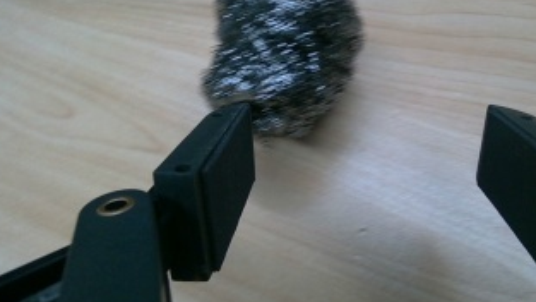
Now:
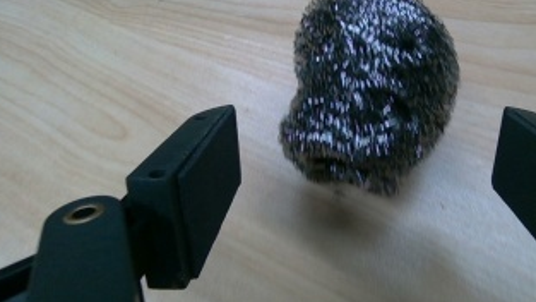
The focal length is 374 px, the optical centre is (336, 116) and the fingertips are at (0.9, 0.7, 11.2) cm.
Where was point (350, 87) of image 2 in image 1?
[252, 34]
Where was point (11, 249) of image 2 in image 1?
out of view
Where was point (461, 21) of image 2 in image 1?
out of view
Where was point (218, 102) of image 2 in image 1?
[160, 79]
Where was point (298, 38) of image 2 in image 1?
[216, 5]
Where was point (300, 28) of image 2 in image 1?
out of view
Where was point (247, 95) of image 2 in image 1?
[186, 71]
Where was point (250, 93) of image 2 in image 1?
[189, 69]
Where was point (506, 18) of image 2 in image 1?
out of view
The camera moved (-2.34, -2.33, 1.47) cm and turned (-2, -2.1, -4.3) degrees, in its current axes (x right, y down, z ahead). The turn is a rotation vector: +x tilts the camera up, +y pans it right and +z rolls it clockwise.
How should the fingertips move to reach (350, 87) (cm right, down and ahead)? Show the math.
Same point in image 1: (252, 34)
Lens distortion: small
With the camera's turn undone = (252, 34) rotated by (2, 2.1, 4.3) degrees = (272, 15)
Shift in x = 272 - 350 = -78 px
Pixels from centre = 272 - 336 = -64 px
Depth = (focal length * move right - pixels from centre * move ahead) / shift = (374 * (-2.34) - (-64) * 1.47) / (-78) = (-875.16 - (-94.08)) / (-78) = -781.08 / (-78) = 10.0 cm
Right of the camera = (x - centre x) * depth / focal length = (350 - 336) * 10.0 / 374 = 0.4 cm
Down from the camera = (y - centre y) * depth / focal length = (87 - 116) * 10.0 / 374 = -0.8 cm
Offset = (right, down, depth) - fingertips = (0.4, -0.8, 10.0) - (0.9, 0.7, 11.2) = (-0.5, -1.5, -1.2) cm
Between the fingers? maybe
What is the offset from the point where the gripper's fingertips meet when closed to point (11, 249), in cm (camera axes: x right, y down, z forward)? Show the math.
Same point in image 1: out of view, so can't triangulate
Estimated depth ~ 12.7 cm
Right of the camera ~ -11.2 cm
Down from the camera ~ 4.6 cm
Offset = (right, down, depth) - fingertips = (-11.2, 4.6, 12.7) - (0.9, 0.7, 11.2) = (-12.1, 3.9, 1.5) cm
Between the fingers? no
